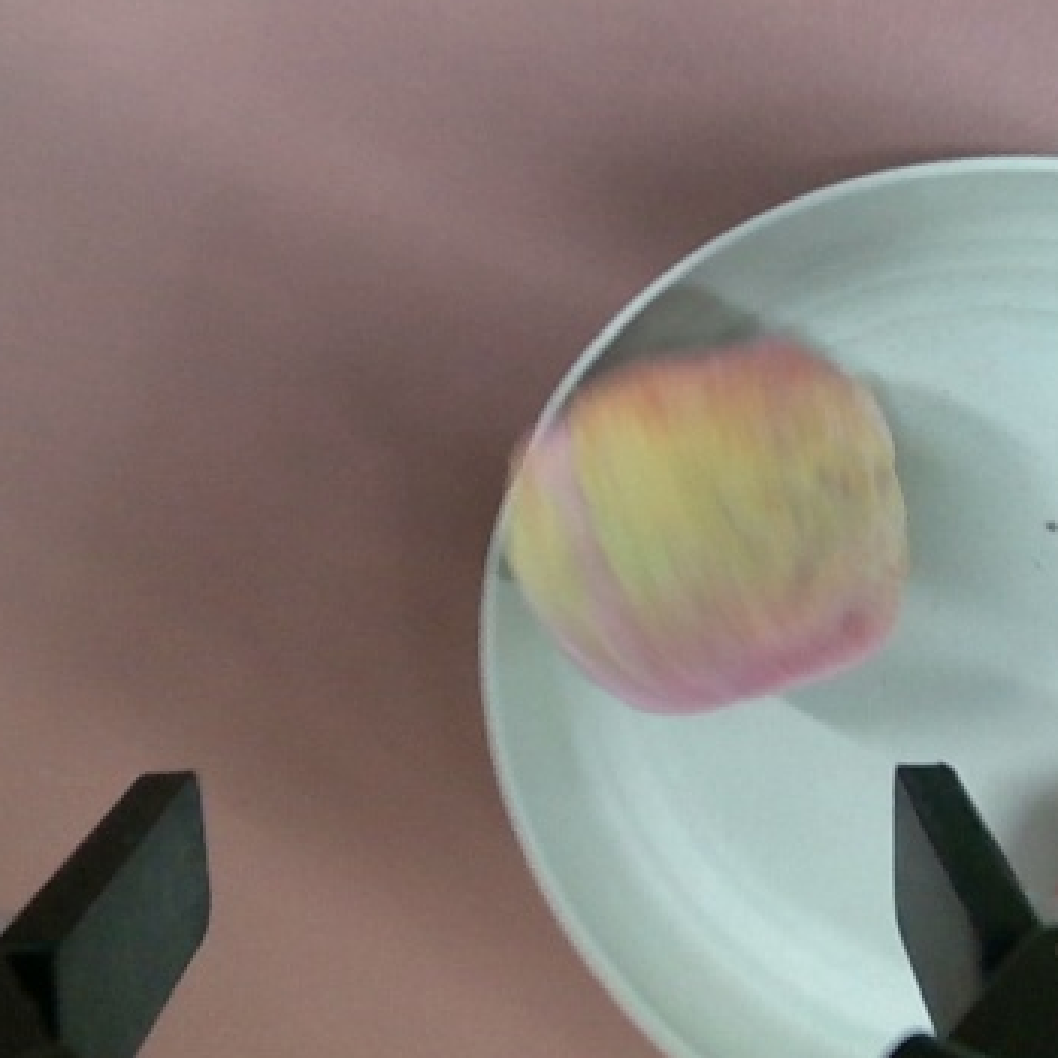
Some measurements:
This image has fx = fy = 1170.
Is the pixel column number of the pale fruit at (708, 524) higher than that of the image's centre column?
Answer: Yes.
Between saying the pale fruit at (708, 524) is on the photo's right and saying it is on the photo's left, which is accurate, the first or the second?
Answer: The first.
